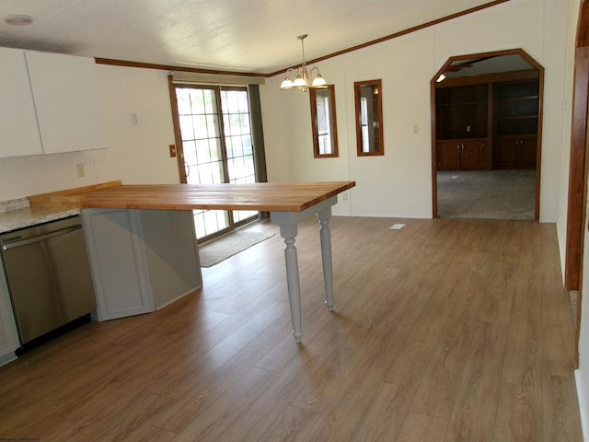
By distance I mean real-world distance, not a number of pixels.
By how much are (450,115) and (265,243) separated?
7975 mm

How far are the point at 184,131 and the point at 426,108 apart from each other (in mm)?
3101

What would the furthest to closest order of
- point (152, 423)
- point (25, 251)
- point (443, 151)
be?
1. point (443, 151)
2. point (25, 251)
3. point (152, 423)

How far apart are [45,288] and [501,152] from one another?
10508 millimetres

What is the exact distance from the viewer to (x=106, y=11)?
316cm

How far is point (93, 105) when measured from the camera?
12.6 ft

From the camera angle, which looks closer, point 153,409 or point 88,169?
point 153,409

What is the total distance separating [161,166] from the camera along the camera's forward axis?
5137 mm

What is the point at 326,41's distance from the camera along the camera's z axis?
5578mm

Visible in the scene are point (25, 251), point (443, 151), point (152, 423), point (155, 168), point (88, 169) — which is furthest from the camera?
point (443, 151)

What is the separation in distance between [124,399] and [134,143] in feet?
9.63

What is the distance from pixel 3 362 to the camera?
119 inches

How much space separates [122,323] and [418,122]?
444cm

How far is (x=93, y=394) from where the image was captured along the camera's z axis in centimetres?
263

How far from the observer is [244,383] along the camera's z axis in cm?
263

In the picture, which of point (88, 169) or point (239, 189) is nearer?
point (239, 189)

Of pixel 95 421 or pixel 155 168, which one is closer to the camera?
pixel 95 421

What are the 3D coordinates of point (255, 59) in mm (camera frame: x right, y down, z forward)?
(-481, -1987, 5719)

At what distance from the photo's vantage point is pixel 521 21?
5332 millimetres

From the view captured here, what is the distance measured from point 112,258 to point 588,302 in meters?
3.10

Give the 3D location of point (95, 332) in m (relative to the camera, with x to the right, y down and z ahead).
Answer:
(-1.48, 0.83, 3.44)

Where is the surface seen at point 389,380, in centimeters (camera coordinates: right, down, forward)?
(52, 87, 255)

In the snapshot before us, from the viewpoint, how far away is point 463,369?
2.59 meters
